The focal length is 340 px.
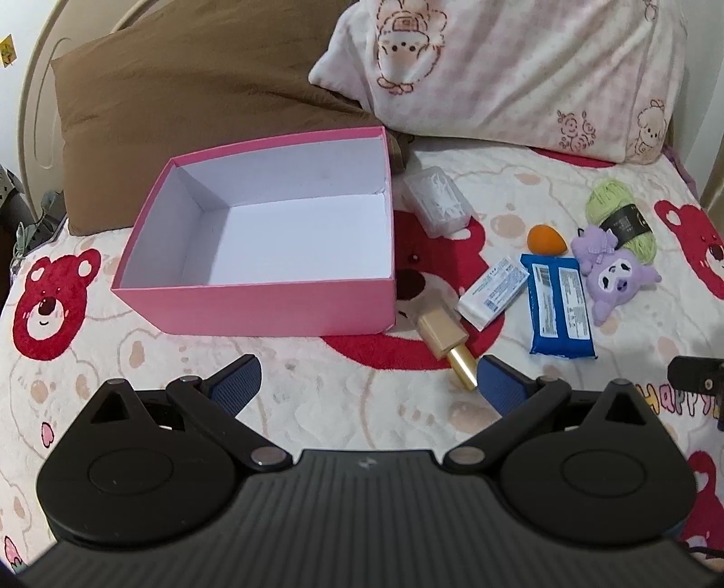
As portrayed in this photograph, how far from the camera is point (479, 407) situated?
0.950 feet

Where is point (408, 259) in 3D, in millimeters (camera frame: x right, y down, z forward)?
(51, -23, 388)

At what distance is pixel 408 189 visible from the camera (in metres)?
0.411

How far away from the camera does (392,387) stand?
30.8 centimetres

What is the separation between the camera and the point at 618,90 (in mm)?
360

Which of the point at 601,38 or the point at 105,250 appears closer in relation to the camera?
the point at 601,38

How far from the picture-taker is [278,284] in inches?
10.13

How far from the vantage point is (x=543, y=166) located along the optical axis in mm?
445

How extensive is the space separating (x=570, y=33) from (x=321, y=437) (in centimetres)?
59.8

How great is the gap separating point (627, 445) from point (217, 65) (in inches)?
19.89

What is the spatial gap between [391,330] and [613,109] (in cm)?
49.7

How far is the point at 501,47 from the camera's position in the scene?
13.42 inches

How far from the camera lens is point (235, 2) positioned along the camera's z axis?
12.55 inches

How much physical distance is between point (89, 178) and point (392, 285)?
0.533m

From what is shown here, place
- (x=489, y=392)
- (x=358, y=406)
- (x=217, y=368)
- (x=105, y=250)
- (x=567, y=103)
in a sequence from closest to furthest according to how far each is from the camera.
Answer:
(x=489, y=392), (x=358, y=406), (x=217, y=368), (x=567, y=103), (x=105, y=250)

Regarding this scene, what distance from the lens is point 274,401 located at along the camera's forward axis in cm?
30.7

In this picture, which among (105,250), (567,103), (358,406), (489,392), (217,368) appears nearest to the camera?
(489,392)

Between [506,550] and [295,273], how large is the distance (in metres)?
0.366

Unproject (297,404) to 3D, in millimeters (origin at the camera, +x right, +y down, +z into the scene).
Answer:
(-65, 119, 305)

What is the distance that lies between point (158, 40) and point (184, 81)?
99 mm

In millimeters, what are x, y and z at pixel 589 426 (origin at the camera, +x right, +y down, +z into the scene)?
(54, 35, 62)

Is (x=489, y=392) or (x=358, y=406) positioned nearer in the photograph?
(x=489, y=392)

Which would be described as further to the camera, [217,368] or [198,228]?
[198,228]
